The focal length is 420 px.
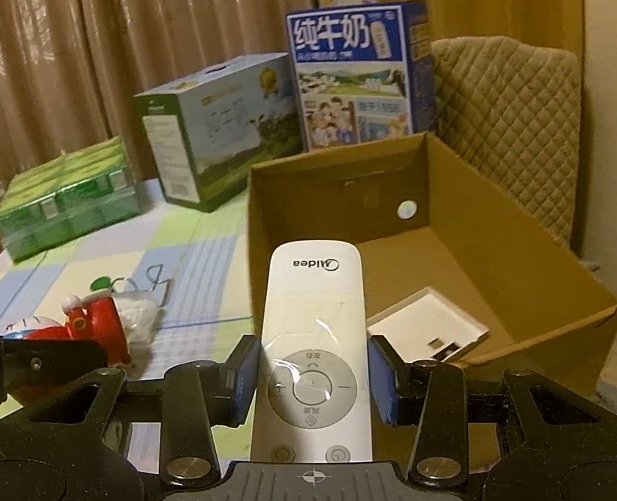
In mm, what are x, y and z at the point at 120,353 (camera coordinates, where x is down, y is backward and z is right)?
(46, -174, -84)

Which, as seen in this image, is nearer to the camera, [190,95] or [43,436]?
[43,436]

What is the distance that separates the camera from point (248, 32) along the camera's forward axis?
136.8 centimetres

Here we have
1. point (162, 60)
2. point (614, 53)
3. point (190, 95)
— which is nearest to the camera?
point (190, 95)

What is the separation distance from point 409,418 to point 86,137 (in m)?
1.84

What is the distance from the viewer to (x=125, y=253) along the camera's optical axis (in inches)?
23.84

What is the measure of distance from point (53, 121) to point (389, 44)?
1525 millimetres

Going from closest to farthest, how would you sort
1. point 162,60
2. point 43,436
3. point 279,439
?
1. point 43,436
2. point 279,439
3. point 162,60

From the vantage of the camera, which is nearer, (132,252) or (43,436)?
(43,436)

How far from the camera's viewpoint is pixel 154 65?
1441 mm

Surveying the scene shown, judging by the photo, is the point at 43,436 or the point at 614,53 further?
the point at 614,53

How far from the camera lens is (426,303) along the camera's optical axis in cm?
41.8

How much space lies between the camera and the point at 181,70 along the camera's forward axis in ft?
4.88

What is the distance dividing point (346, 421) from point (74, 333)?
0.12 m

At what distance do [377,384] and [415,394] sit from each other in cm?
2.6

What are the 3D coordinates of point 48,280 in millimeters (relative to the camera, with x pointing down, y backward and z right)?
(48, -573, -403)

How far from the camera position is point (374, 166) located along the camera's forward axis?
47.9cm

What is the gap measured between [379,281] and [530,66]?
56.9 centimetres

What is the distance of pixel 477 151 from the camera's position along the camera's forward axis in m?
0.77

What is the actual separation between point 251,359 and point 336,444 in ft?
0.12

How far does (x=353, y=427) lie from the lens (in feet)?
0.41

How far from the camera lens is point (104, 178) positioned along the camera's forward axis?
0.65 meters

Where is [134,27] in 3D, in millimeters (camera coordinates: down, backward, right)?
(-823, -1331, -646)
